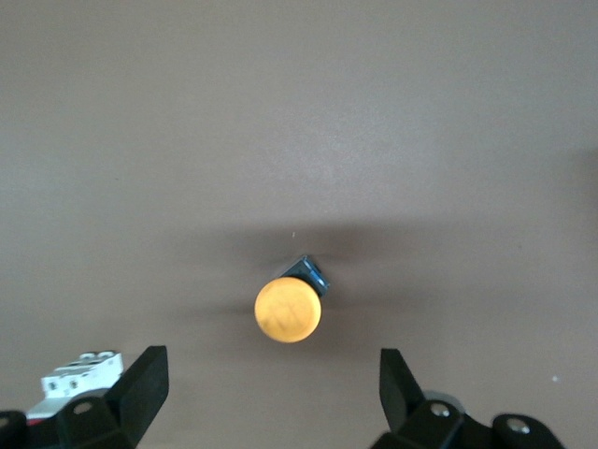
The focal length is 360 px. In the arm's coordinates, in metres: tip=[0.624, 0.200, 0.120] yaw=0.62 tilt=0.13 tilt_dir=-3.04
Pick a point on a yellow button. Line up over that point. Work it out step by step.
Yellow button: pixel (287, 304)
Where the gripper would land: (291, 324)
Error right in the image: about -0.003 m
Error up in the image: about 0.012 m
Image right, in the arm's axes = (cos(yaw), sin(yaw)) = (cos(0.62), sin(0.62)) = (0.814, 0.581)
Image up, in the arm's axes = (-sin(yaw), cos(yaw)) = (-0.581, 0.814)
Move = error right * image right + error up * image up = -0.003 * (0.814, 0.581) + 0.012 * (-0.581, 0.814) = (-0.009, 0.008) m
New position = tip + move = (0.624, 0.200) + (-0.009, 0.008) = (0.615, 0.208) m
Distance to move = sqrt((-0.009)^2 + 0.008^2) = 0.012 m
Lined up before moving (within 0.02 m)? 0.012 < 0.02, so yes
